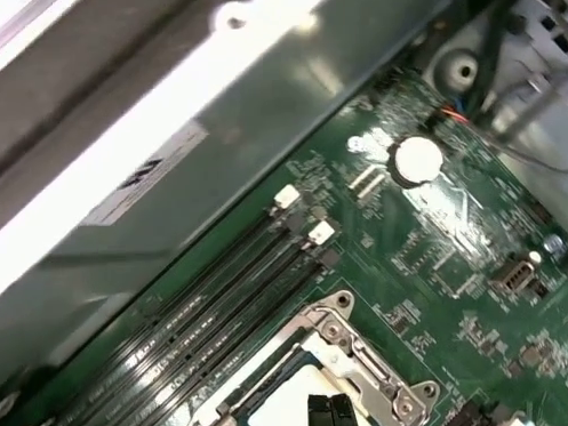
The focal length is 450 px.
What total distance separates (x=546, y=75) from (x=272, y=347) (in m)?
0.19

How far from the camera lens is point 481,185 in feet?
0.67

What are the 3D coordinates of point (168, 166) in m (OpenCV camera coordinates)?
(-0.026, -0.011, 0.105)

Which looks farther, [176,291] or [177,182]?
[176,291]

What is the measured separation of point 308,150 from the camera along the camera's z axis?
204 millimetres

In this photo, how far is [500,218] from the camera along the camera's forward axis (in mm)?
202

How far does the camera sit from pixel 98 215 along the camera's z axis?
0.10 meters

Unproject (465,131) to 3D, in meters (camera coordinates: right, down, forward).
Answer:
(0.083, -0.037, 0.206)

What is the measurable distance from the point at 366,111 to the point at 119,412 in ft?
0.56

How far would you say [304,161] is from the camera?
8.02 inches

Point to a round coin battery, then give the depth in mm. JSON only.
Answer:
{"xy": [416, 158], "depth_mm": 199}

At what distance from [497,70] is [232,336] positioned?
18.2cm

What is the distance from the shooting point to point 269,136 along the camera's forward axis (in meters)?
0.16

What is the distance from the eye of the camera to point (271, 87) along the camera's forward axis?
0.12m

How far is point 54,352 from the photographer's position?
18.5 centimetres

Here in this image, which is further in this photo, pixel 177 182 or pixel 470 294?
pixel 470 294

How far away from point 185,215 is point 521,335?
0.16 meters

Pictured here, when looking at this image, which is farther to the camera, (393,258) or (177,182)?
(393,258)
